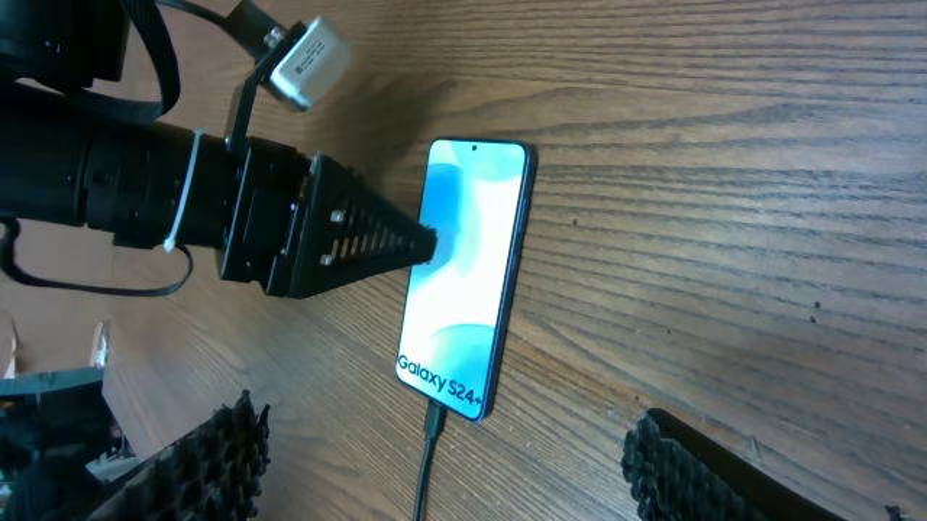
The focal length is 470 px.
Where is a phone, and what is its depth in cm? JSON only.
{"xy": [478, 168], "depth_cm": 26.6}
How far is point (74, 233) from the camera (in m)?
0.69
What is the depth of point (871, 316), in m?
0.17
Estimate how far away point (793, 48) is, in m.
0.18
